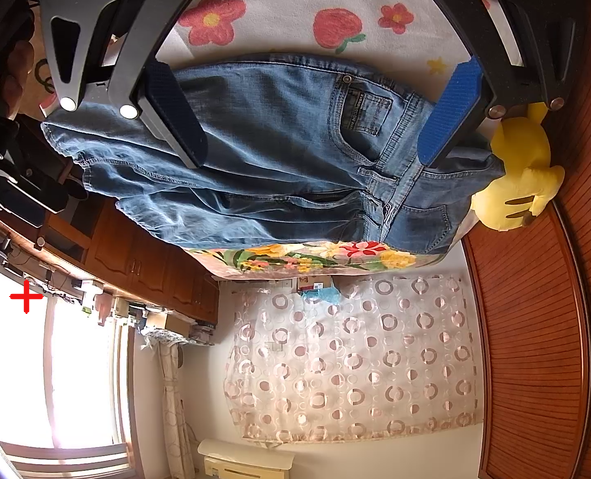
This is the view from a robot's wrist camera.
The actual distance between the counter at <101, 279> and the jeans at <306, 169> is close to 4.9 feet.
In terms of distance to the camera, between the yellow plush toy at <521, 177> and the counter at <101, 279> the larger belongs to the counter.
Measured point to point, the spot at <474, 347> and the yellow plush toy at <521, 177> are 6.5 feet apart.
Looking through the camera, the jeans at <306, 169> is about 1.1 feet away.
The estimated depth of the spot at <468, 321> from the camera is 5.9 feet.
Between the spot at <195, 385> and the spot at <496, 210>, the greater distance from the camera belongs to the spot at <195, 385>.
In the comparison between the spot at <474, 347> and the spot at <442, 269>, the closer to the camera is the spot at <474, 347>.
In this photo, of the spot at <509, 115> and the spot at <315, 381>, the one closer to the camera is the spot at <509, 115>.
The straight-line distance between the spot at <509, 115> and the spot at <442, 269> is 6.4 feet.
